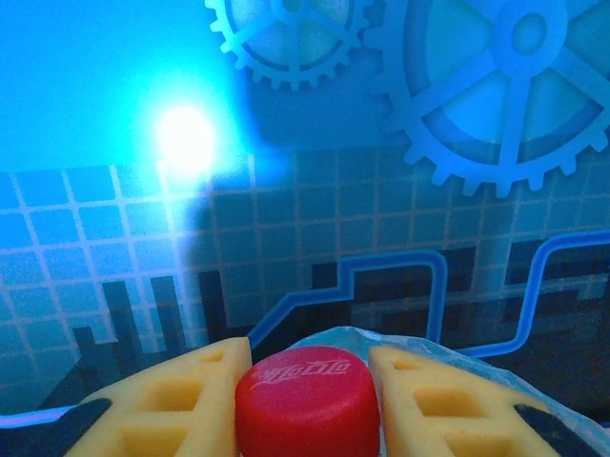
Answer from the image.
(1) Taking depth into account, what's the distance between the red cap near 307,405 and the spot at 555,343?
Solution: 502 mm
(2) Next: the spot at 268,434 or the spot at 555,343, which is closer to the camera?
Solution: the spot at 268,434
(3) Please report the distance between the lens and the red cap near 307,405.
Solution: 73 mm
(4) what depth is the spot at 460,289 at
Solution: 402 mm
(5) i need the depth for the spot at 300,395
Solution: 76 mm
